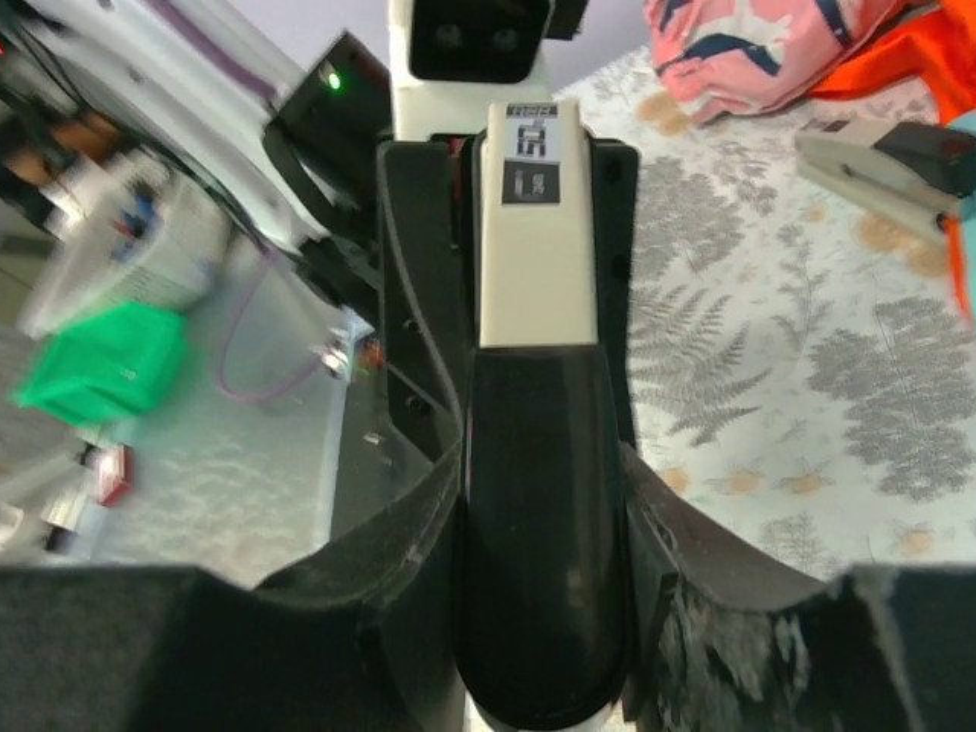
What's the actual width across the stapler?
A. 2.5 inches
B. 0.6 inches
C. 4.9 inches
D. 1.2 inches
A
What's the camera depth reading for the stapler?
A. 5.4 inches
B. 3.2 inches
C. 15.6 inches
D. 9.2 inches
C
